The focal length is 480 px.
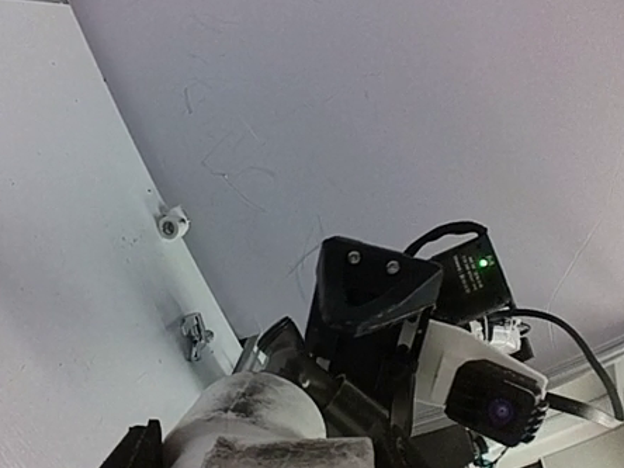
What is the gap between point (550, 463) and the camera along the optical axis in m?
5.117

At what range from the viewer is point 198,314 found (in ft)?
2.348

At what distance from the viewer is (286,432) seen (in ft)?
0.320

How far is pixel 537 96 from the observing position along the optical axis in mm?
689

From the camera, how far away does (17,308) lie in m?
0.427

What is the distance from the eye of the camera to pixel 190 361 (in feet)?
2.285

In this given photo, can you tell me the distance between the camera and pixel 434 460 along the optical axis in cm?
159.4

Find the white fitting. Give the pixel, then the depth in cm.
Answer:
[269, 464], 8.0 cm

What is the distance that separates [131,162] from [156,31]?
22.9cm

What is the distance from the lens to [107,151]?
68.3 cm

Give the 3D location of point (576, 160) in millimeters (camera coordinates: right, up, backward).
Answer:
(445, 114, -713)

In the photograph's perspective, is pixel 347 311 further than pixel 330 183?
No

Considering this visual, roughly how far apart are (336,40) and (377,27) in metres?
0.068

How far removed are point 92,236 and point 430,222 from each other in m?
0.528

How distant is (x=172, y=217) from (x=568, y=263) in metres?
0.689

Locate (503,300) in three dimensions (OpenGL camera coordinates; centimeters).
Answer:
(13.2, -4.6, -31.1)

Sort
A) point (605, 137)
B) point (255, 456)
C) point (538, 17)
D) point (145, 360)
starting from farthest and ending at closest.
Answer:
point (605, 137) > point (538, 17) > point (145, 360) > point (255, 456)

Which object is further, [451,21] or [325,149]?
[325,149]
